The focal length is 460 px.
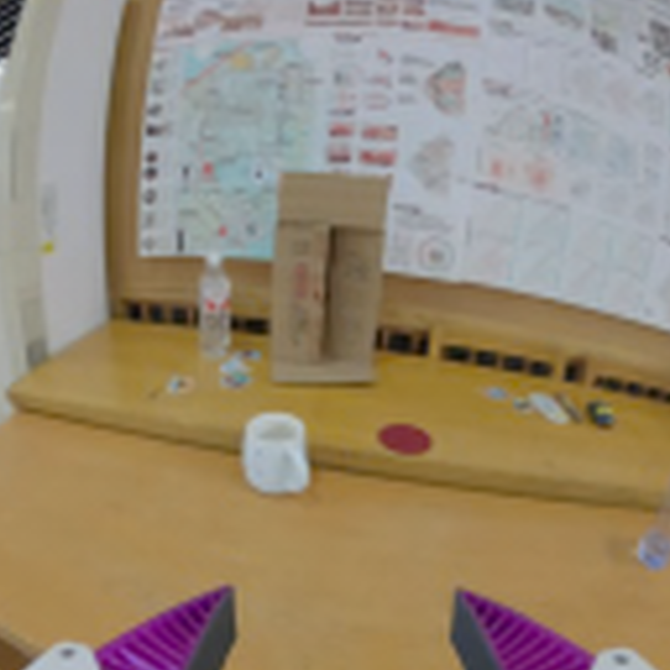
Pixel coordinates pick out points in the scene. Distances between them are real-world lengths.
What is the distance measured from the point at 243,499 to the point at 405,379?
46.9 cm

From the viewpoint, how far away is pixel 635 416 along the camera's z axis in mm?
915

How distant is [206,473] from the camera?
68.0 centimetres

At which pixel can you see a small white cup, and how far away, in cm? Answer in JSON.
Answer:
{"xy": [274, 452], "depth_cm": 60.9}

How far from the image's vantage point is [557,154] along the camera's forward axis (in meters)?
0.933

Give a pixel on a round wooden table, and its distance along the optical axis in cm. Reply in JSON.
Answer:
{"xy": [337, 573], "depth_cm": 51.2}

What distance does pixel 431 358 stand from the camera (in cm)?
110.0

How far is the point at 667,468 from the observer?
0.705 meters

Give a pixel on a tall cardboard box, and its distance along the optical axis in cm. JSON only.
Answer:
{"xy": [327, 280], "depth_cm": 96.5}

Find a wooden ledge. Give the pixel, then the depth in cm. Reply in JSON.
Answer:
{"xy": [442, 395], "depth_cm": 91.6}

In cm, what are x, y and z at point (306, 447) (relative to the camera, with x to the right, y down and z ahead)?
(-4.6, 17.6, 70.7)

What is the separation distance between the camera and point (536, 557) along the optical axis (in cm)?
55.0

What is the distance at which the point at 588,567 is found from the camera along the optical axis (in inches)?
20.75

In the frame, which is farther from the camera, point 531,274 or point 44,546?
point 531,274

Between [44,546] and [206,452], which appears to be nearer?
[44,546]

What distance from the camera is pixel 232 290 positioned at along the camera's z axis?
118.2cm

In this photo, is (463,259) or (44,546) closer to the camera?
(44,546)

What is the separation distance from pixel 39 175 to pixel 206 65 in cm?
49.3

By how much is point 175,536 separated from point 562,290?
0.993 meters

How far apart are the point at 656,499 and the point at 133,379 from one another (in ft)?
3.426

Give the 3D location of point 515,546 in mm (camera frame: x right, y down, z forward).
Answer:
(263, 296, 572)
